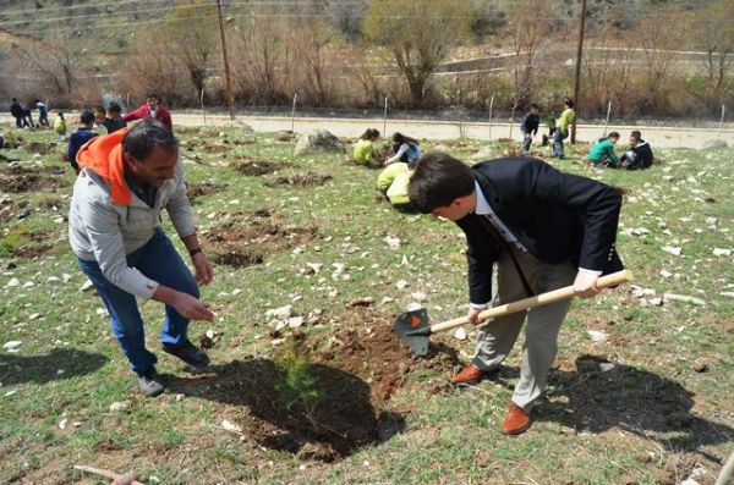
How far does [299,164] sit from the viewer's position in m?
10.2

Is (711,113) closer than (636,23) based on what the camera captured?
Yes

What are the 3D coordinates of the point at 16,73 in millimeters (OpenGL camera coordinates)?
(-23233, 11191, -34938)

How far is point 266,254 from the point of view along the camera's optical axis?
5664 millimetres

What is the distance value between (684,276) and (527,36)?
24.9 meters

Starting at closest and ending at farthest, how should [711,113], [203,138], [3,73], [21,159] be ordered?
[21,159], [203,138], [711,113], [3,73]

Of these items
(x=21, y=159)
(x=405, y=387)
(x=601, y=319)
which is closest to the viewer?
(x=405, y=387)

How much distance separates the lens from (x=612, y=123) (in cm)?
2317

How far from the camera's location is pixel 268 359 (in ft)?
12.1

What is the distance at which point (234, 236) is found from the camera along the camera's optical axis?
6277 mm

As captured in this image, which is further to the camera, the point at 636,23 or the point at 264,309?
the point at 636,23

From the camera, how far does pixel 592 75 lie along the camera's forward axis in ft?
81.7

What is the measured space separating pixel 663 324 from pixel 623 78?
79.5 feet

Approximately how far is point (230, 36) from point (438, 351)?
105ft

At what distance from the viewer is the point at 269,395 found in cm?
336

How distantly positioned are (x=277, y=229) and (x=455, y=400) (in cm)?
370

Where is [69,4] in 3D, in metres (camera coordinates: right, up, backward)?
(-34.26, 27.44, -60.62)

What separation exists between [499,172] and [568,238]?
1.56 ft

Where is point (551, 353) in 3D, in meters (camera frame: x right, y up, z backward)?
(0.97, -0.58, -2.76)

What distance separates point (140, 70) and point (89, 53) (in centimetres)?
2268

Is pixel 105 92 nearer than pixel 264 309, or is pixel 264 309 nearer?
pixel 264 309

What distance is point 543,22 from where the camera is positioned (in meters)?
27.4

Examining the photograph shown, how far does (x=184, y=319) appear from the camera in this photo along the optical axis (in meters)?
3.40
